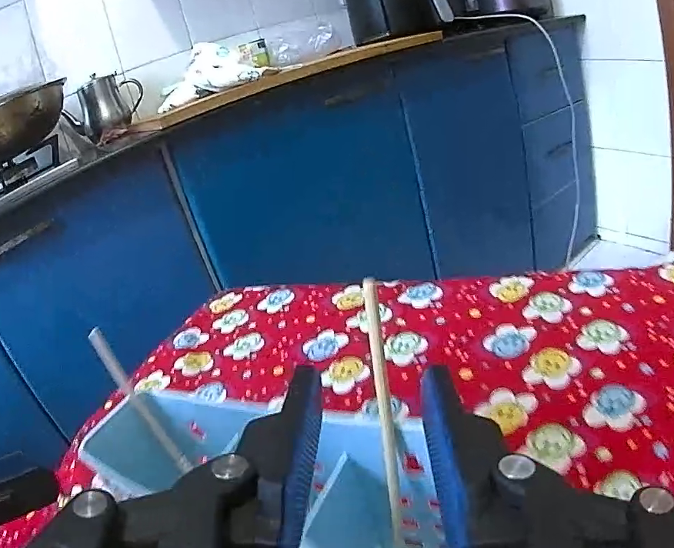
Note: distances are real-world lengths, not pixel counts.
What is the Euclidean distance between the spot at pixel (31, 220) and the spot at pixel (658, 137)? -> 1.549 metres
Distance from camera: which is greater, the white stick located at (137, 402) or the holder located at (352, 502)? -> the white stick
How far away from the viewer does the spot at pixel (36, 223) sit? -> 0.597 metres
